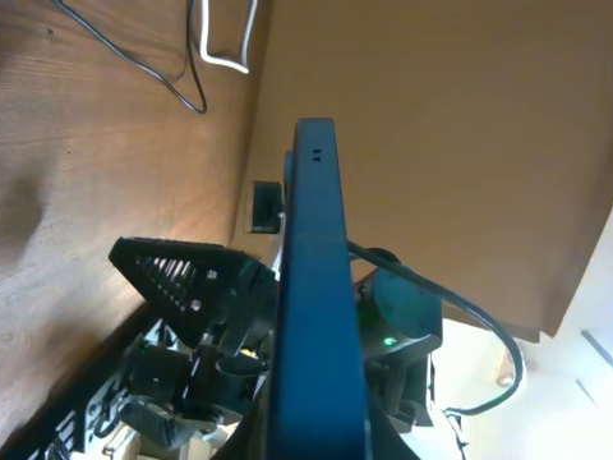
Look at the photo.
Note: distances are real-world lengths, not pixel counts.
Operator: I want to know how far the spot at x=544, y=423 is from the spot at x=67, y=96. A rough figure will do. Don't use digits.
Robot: three thousand five hundred seventy-nine millimetres
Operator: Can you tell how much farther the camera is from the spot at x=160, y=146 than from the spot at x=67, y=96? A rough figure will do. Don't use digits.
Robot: one hundred seventy-seven millimetres
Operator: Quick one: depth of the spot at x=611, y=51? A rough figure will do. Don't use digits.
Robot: seven hundred seventy-four millimetres
